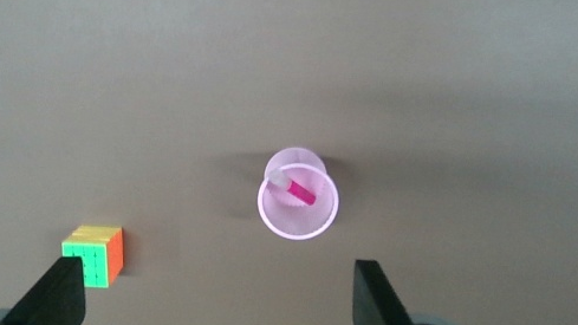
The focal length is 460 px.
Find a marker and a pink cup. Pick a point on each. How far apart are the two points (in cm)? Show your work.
Marker: at (277, 177), depth ≈ 50.7 cm
Pink cup: at (293, 219), depth ≈ 57.5 cm
Difference in the image plane ≈ 6.6 cm
Depth difference = 57.5 - 50.7 = 6.8 cm
Distance = √(difference in the image plane² + depth difference²) = √(6.6² + 6.8²) = 9.5 cm
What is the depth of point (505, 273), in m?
0.609
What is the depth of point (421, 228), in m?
0.610
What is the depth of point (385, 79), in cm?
58.7
